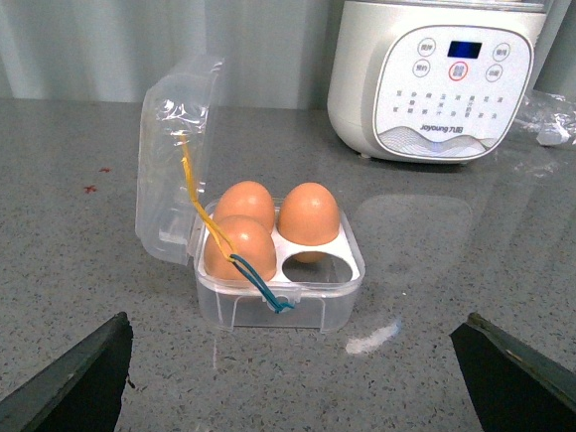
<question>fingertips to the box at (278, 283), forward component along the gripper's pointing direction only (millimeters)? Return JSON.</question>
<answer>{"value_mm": 103}</answer>
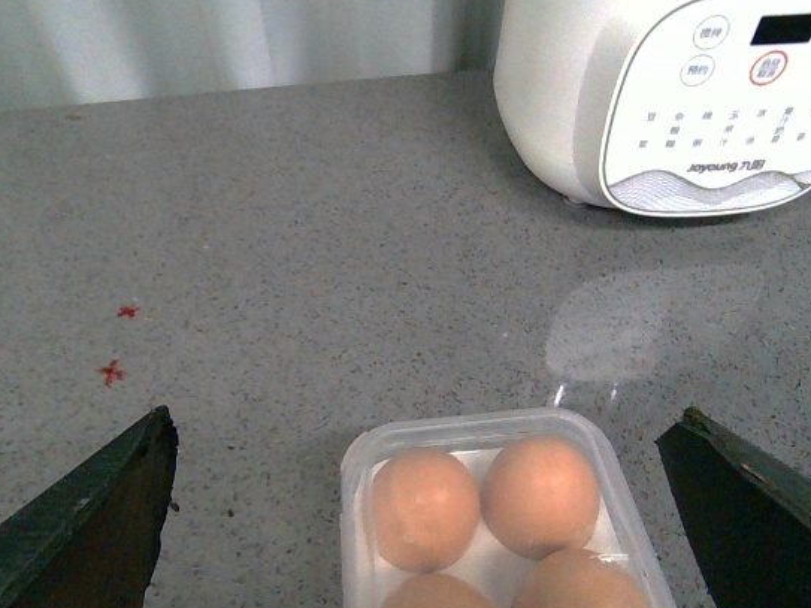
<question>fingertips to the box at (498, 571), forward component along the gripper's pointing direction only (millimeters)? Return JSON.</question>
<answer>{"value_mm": 57}</answer>
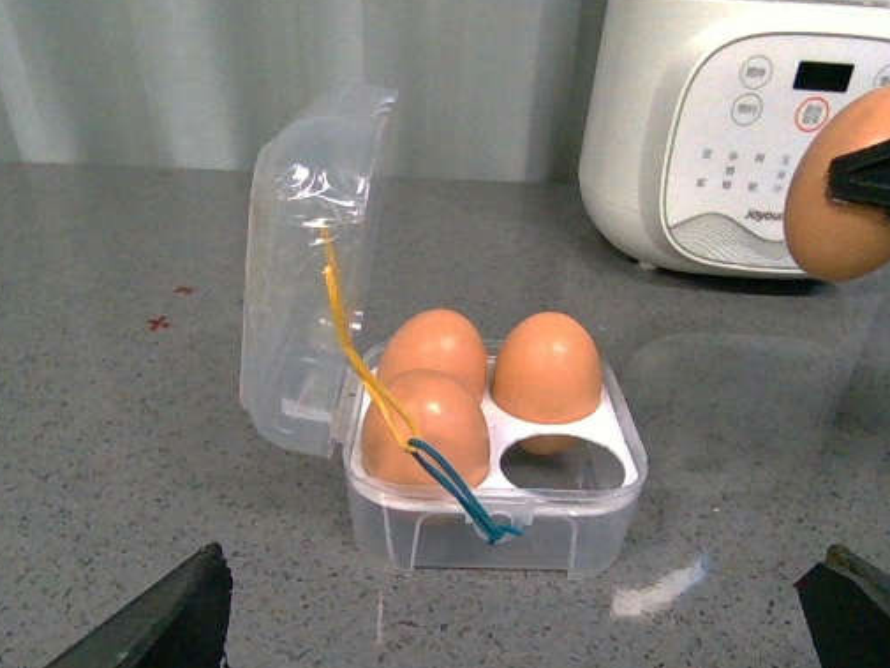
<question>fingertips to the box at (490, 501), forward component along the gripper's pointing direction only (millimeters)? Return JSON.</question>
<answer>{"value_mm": 99}</answer>
